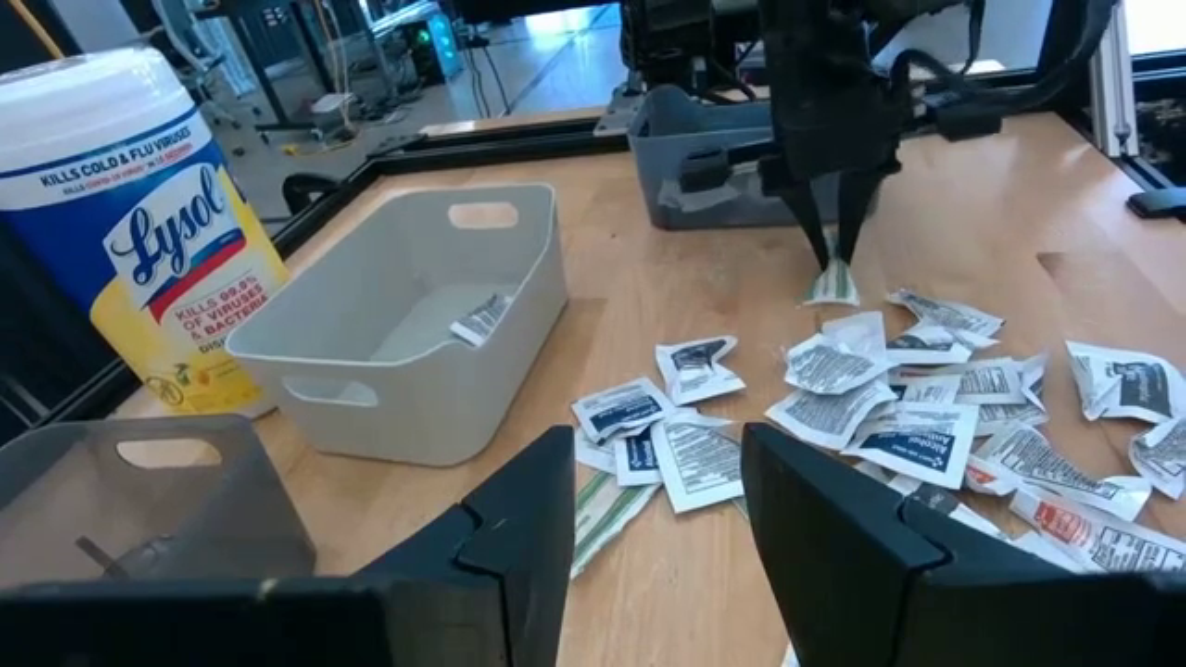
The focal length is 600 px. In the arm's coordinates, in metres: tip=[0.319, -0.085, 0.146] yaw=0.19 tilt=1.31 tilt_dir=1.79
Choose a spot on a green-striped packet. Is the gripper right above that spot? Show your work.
Green-striped packet: pixel (612, 503)
Where the gripper would land: below the image
Error right in the image: about -0.021 m
Error up in the image: about 0.108 m
Image right, in the arm's axes = (cos(yaw), sin(yaw)) = (cos(0.19), sin(0.19)) = (0.982, 0.189)
Image up, in the arm's axes = (-sin(yaw), cos(yaw)) = (-0.189, 0.982)
Move = error right * image right + error up * image up = -0.021 * (0.982, 0.189) + 0.108 * (-0.189, 0.982) = (-0.041, 0.102) m
Target = tip + move = (0.319, -0.085) + (-0.041, 0.102) = (0.278, 0.017) m
Distance to move = sqrt((-0.041)^2 + 0.102^2) = 0.110 m
Lined up (within 0.02 m)? 0.110 >= 0.02, so no
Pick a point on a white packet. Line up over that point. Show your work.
White packet: pixel (697, 380)
Where the gripper would land: below the image
Error right in the image: about 0.030 m
Error up in the image: about 0.181 m
Image right, in the arm's axes = (cos(yaw), sin(yaw)) = (cos(0.19), sin(0.19)) = (0.982, 0.189)
Image up, in the arm's axes = (-sin(yaw), cos(yaw)) = (-0.189, 0.982)
Move = error right * image right + error up * image up = 0.030 * (0.982, 0.189) + 0.181 * (-0.189, 0.982) = (-0.005, 0.183) m
Target = tip + move = (0.319, -0.085) + (-0.005, 0.183) = (0.314, 0.098) m
Distance to move = sqrt((-0.005)^2 + 0.183^2) = 0.183 m
Lined up already (within 0.02 m)? 0.183 >= 0.02, so no
